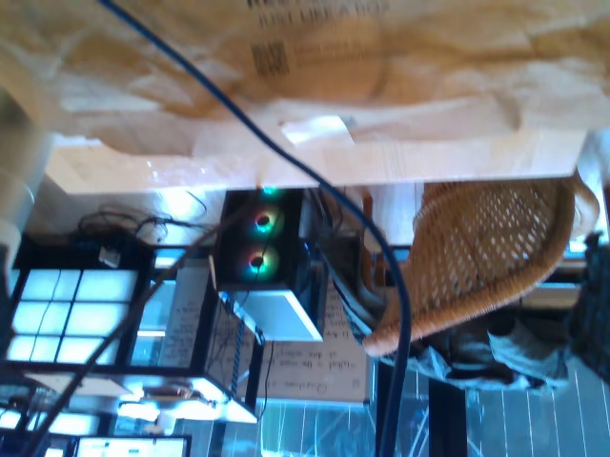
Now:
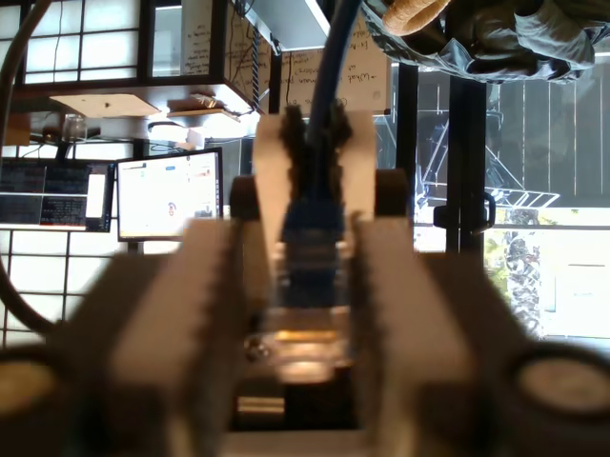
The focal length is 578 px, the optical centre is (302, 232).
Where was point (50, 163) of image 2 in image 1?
[8, 433]
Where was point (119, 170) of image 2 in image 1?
[79, 447]
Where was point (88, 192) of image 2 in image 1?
out of view
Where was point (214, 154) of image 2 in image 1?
[183, 442]
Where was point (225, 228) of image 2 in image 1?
moved
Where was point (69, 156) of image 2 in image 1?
[30, 427]
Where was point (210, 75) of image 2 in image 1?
[190, 368]
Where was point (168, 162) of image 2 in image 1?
[132, 444]
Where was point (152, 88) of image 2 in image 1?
[130, 375]
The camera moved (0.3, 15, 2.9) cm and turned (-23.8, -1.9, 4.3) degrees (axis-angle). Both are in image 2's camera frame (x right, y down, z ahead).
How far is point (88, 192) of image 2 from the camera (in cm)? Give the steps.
Match in image 1: out of view, so can't triangulate
Depth ≈ 226.6 cm
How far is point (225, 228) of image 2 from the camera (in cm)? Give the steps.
Match in image 1: it moved, so can't triangulate
Depth ≈ 11.3 cm
